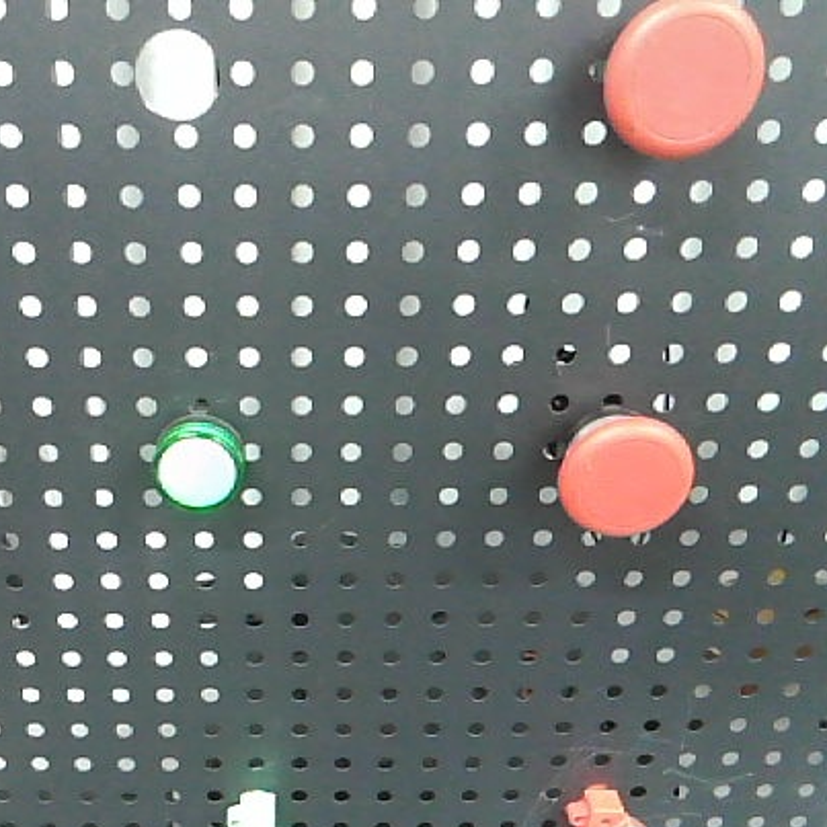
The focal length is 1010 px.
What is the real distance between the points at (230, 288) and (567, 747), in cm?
20.9
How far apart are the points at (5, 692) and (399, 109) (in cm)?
23.4
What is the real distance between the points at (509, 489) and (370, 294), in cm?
7.8
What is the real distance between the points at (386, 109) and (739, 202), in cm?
10.4
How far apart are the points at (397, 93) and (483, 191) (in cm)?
3.6
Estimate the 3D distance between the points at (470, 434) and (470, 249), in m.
0.057
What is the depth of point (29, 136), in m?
0.274
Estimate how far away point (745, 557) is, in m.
0.336
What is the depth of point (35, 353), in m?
0.300
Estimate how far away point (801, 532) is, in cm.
33.1
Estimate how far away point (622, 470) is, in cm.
29.4
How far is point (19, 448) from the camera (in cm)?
31.4
